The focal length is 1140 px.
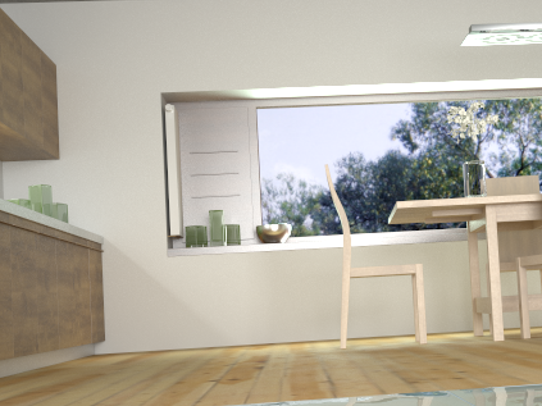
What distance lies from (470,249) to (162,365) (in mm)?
2207

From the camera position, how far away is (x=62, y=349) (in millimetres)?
6826

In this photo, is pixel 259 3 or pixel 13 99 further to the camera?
pixel 259 3

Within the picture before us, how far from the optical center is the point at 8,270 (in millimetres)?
5354

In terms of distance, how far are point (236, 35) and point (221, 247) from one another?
1503 mm

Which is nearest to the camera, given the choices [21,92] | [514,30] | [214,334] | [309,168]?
[514,30]

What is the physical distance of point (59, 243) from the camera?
6.56 m

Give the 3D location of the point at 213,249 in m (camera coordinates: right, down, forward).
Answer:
(-0.39, 0.32, 7.98)

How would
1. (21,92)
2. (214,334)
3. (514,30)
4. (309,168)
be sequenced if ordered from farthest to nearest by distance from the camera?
(309,168), (214,334), (21,92), (514,30)

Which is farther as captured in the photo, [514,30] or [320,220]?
[320,220]

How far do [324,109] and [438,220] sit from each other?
2056 mm

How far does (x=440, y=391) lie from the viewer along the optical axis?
295 cm

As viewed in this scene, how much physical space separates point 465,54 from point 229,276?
7.55 ft

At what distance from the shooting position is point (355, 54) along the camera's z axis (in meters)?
8.09

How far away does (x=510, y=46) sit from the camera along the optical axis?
26.5 ft

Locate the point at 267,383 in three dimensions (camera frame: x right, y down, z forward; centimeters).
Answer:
(-1, 59, 373)

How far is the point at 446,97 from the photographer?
8.46m

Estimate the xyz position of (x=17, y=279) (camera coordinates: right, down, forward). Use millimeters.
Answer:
(-1177, 362, 5516)

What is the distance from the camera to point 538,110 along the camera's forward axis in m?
8.47

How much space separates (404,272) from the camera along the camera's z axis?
20.3ft

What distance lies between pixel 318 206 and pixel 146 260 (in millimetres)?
1330

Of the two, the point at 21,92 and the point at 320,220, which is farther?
the point at 320,220

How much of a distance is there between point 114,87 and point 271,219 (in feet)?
4.78
